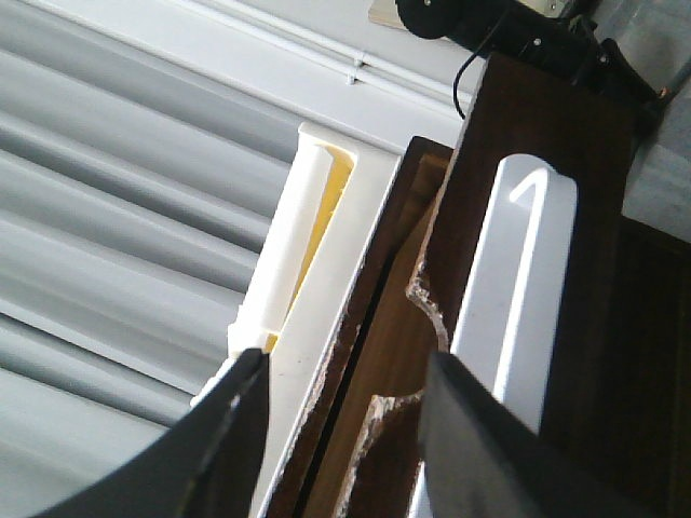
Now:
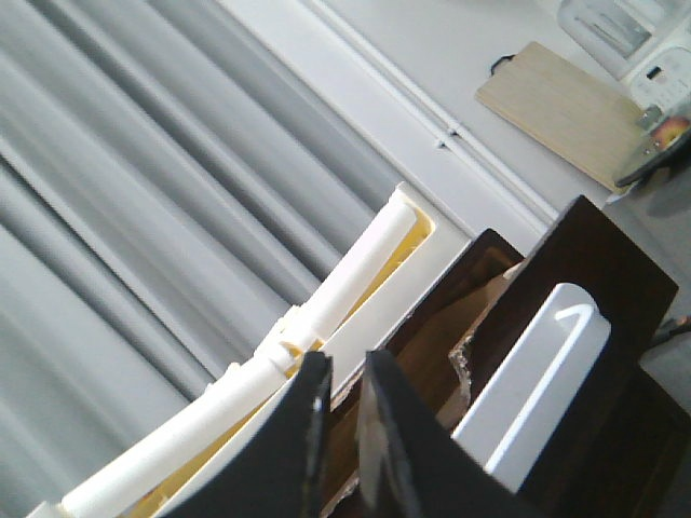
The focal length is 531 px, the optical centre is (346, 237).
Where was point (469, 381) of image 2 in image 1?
[439, 315]
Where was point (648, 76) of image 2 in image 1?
out of view
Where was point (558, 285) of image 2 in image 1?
[501, 162]
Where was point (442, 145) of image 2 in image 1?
[354, 80]
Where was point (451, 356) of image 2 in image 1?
[409, 294]
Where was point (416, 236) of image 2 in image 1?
[340, 176]
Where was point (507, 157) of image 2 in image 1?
[423, 66]
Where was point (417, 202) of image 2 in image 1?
[328, 139]
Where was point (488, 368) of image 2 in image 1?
[456, 290]
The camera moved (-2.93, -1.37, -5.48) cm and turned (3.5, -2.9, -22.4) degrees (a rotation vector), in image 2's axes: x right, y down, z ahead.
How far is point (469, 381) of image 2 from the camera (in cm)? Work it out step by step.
Same point in image 1: (439, 315)
Lens distortion: small
Corrected for the turn = (439, 315) rotated by (-3.5, 2.9, 22.4) degrees = (424, 384)
Parallax in x = 424 - 469 = -45 px
Pixels from centre = 424 - 346 = 78 px
Depth = (focal length × move right - pixels from centre × move ahead) / parallax = (531 × (-2.93) - 78 × (-5.48)) / (-45) = (-1555.83 - (-427.44)) / (-45) = -1128.39 / (-45) = 25.1 cm
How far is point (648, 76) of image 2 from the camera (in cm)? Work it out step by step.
Same point in image 1: out of view, so can't triangulate
Estimated depth ≈ 116.2 cm
